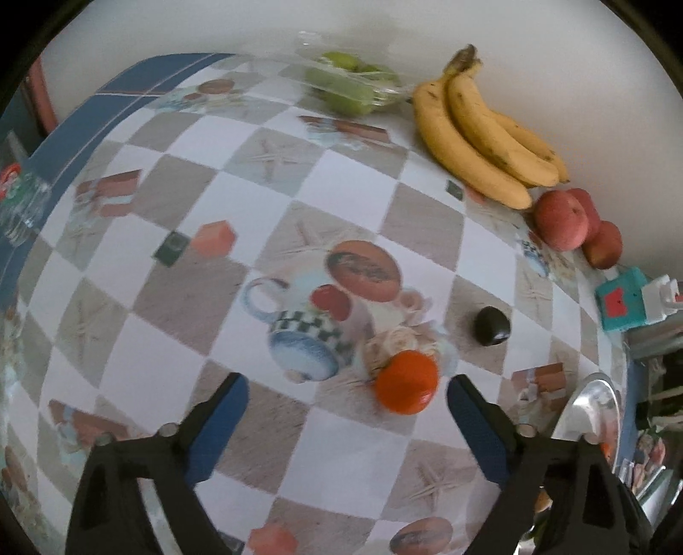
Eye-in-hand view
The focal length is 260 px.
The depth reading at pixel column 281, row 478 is 4.8 inches.
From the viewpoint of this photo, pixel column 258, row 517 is 4.4 inches away.
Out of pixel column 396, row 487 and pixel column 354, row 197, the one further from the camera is pixel column 354, row 197.
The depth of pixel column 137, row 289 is 5.3 inches.
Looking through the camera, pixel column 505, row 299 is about 7.7 inches away.
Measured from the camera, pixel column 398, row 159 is 8.5 inches away.
